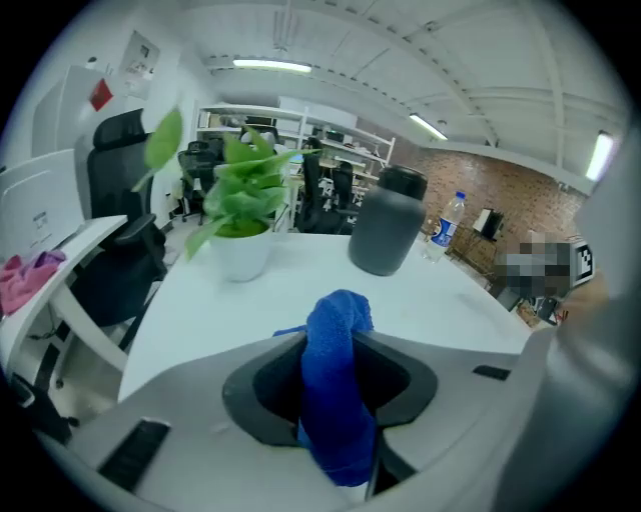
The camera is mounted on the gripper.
Input: What's the depth of the cloth at (337, 381) in this frame? Give it in mm. Answer in a sentence.
Output: The cloth at (337, 381) lies at roughly 79 millimeters from the camera.
Input: How far away from the viewer does the spot at pixel (417, 209) sit? Give it in mm. Answer in a sentence.
Output: The z-distance from the camera to the spot at pixel (417, 209) is 240 millimeters.
Input: Which is closer to where the photo was taken from, the spot at pixel (194, 177) or the spot at pixel (361, 244)? Answer in a sentence.
Output: For the spot at pixel (194, 177) versus the spot at pixel (361, 244), closer to the camera is the spot at pixel (361, 244).
Input: Report the depth value at the spot at pixel (298, 141). Give it in mm. Answer in a sentence.
Output: The depth of the spot at pixel (298, 141) is 2308 millimeters.
Input: How far is the spot at pixel (378, 195) from me, looking through this camera? Give it in mm. Answer in a sentence.
Output: From the viewpoint of this photo, the spot at pixel (378, 195) is 249 millimeters away.
Input: Can you estimate how far the spot at pixel (298, 141) is from the cloth at (337, 381)? Give it in mm. Answer in a sentence.
Output: As the crow flies, the cloth at (337, 381) to the spot at pixel (298, 141) is 3090 millimeters.
